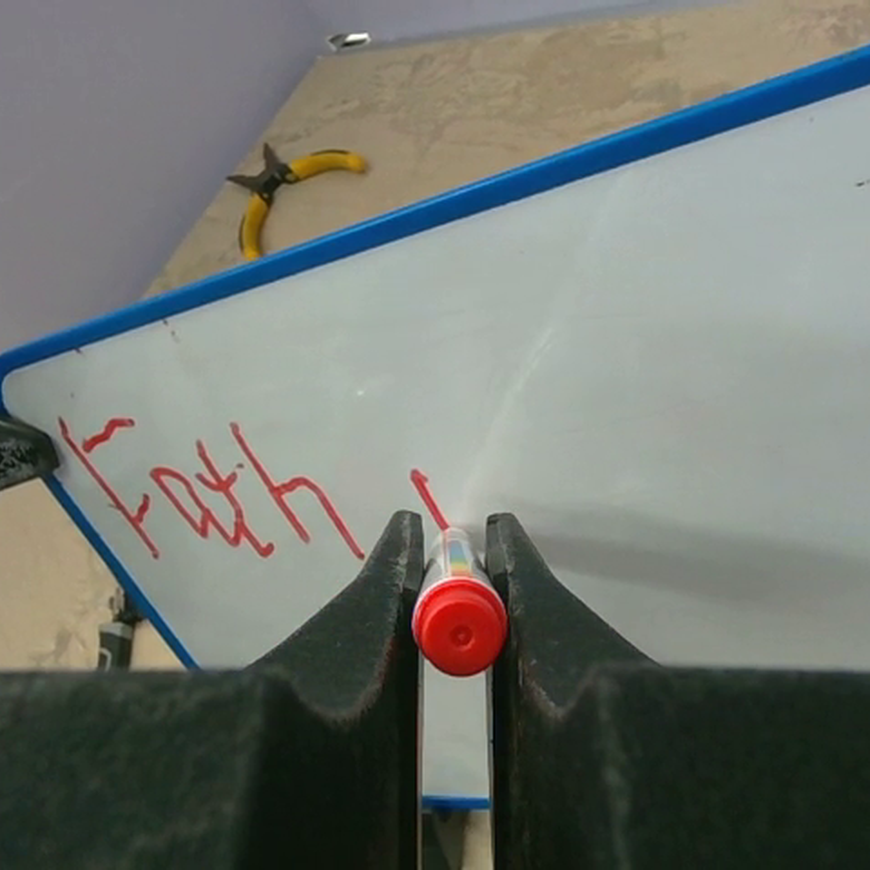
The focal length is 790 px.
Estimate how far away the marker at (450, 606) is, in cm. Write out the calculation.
Actual size ≈ 1.1 cm
Opposite edges: (412, 626), (491, 586)
Size in pixels = sqrt((491 - 412)^2 + (626 - 586)^2) = 89 px
Distance from the camera = focal length * actual size / size in pixels = 790 * 1.1 / 89 = 9.8 cm
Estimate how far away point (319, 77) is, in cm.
71.1
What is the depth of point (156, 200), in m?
0.66
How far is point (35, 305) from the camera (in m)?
0.61
